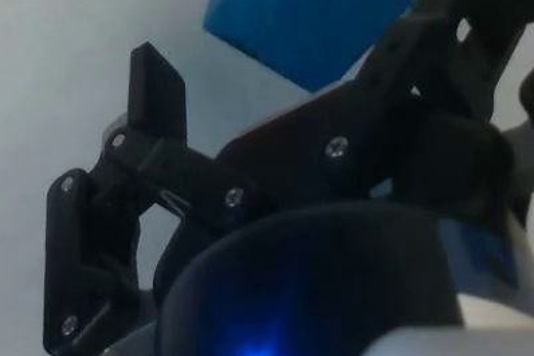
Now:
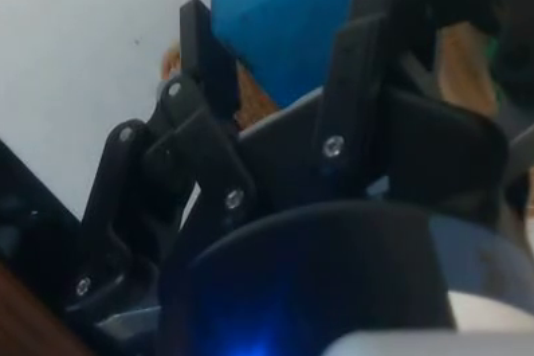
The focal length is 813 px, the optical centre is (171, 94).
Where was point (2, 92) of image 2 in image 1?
out of view
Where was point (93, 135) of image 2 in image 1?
out of view
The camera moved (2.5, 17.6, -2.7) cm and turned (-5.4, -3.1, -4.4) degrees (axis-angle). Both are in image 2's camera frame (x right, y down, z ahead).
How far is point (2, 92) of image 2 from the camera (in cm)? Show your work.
Same point in image 1: out of view, so can't triangulate
Depth by eye ≈ 62.7 cm
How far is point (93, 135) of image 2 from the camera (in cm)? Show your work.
Same point in image 1: out of view, so can't triangulate
Depth by eye ≈ 62.8 cm
